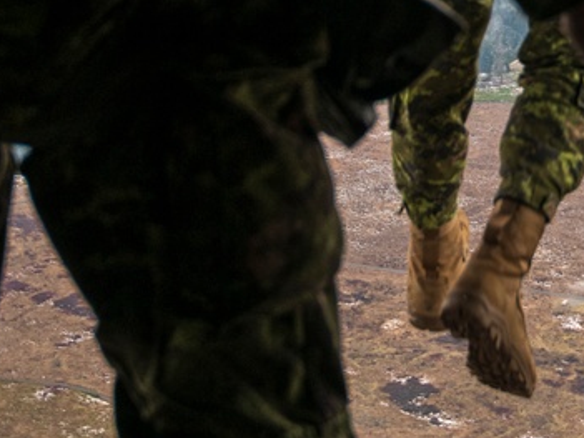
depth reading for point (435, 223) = 465 cm.
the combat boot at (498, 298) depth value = 431 cm.
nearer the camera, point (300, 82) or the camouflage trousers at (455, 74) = Point (300, 82).
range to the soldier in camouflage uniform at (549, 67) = 448 cm.
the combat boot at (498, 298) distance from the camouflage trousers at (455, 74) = 46 cm.
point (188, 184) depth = 263 cm.
